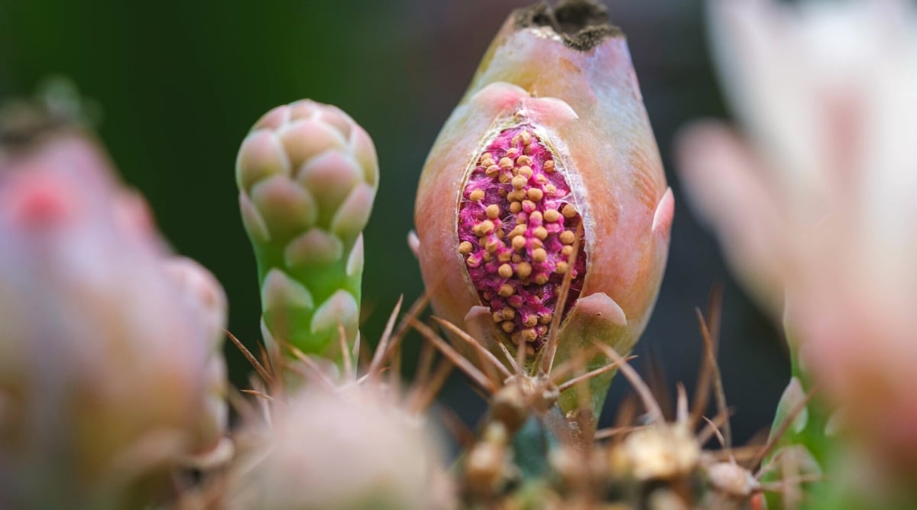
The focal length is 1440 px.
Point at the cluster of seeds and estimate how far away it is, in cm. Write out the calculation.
Location: (520, 234)
Endpoints: (510, 129), (531, 353)
Size in pixels = √((531 - 510)² + (353 - 129)²) = 225 px
Actual size ≈ 1.4 cm
Distance from the camera = focal length × actual size / size in pixels = 1440 × 1.4 / 225 = 9.0 cm
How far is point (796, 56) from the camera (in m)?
0.066
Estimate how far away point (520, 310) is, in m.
0.090
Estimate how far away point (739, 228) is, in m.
0.066
